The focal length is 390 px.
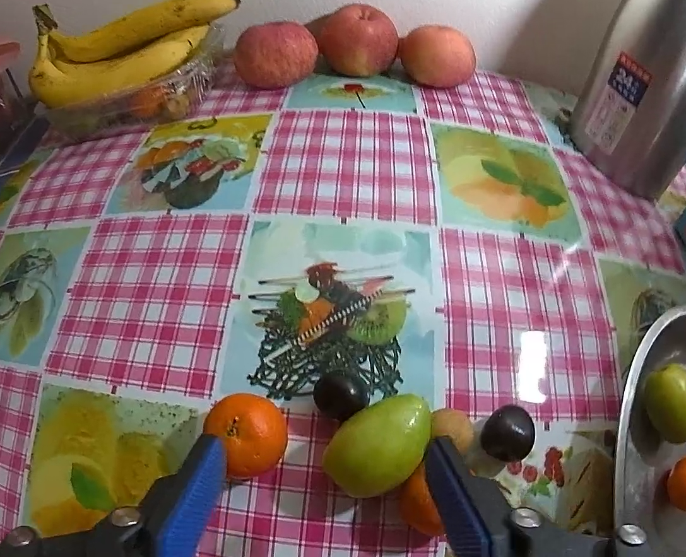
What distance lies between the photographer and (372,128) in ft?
1.00

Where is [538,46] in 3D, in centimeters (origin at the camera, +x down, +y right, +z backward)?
(-27.6, 22.3, -34.7)

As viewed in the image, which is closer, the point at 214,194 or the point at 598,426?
the point at 598,426

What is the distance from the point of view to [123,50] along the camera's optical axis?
292 millimetres

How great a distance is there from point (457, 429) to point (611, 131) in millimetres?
306

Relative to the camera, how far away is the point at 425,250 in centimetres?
24.4

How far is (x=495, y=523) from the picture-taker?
0.07 metres

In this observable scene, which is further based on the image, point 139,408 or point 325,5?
point 325,5

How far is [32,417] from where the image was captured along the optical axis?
0.18 m

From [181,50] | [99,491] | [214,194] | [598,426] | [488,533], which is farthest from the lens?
[181,50]

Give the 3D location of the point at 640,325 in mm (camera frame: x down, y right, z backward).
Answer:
(24, 216, -220)

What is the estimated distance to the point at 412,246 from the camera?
0.803ft

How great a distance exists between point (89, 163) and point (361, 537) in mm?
367

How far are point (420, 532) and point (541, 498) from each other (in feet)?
0.23

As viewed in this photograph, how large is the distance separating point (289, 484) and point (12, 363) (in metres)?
0.21

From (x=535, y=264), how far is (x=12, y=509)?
1.255 feet

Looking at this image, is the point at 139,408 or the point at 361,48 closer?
the point at 139,408

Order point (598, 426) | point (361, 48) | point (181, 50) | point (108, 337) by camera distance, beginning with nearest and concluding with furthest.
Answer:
1. point (598, 426)
2. point (108, 337)
3. point (181, 50)
4. point (361, 48)

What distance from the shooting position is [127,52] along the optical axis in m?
0.30

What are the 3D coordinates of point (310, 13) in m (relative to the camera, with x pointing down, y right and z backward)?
(-0.292, -0.030, -0.351)

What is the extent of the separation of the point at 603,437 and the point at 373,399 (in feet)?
0.48

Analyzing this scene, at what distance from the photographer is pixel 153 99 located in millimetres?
297

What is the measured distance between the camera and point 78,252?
24.2 centimetres
